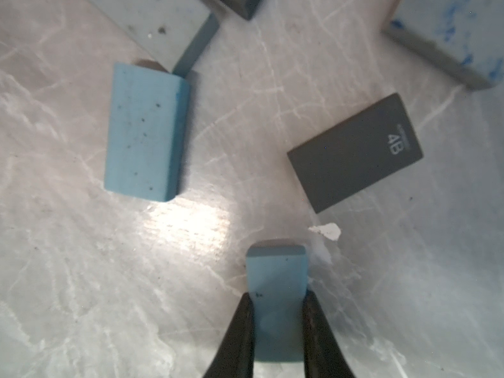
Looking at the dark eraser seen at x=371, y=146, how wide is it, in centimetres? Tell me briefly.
The width of the dark eraser seen at x=371, y=146 is 2.4 cm.
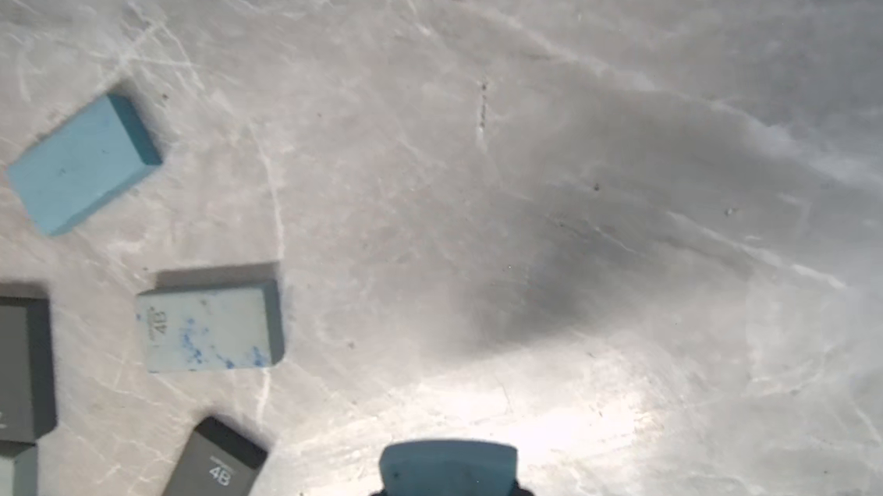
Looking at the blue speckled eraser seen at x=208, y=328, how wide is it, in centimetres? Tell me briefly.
The width of the blue speckled eraser seen at x=208, y=328 is 2.4 cm.
